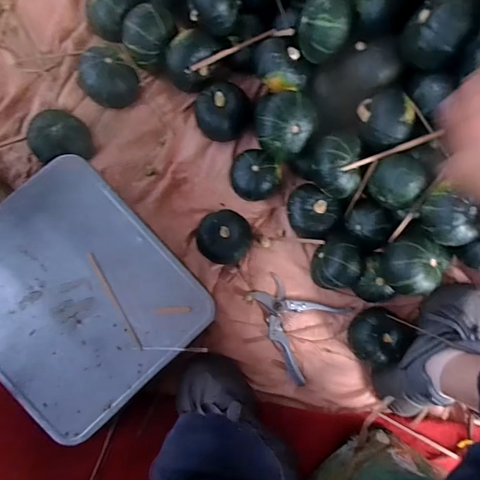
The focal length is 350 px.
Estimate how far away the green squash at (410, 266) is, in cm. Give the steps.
Edge pixels: (382, 264), (446, 264)
Physical size ~ 10.3 cm
Size in the image = 446 - 382 = 64 px
Depth = focal length * physical size / size in the image = 350 * 10.3 / 64 = 56.3 cm
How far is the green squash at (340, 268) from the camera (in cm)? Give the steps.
Edge pixels: (310, 265), (363, 265)
Physical size ~ 9.3 cm
Size in the image = 363 - 310 = 53 px
Depth = focal length * physical size / size in the image = 350 * 9.3 / 53 = 61.4 cm
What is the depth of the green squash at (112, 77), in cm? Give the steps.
Edge pixels: (108, 46), (108, 108)
Physical size ~ 10.5 cm
Size in the image = 108 - 46 = 62 px
Depth = focal length * physical size / size in the image = 350 * 10.5 / 62 = 59.3 cm
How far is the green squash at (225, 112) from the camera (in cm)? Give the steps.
Edge pixels: (221, 81), (221, 142)
Physical size ~ 10.6 cm
Size in the image = 142 - 81 = 61 px
Depth = focal length * physical size / size in the image = 350 * 10.6 / 61 = 60.8 cm
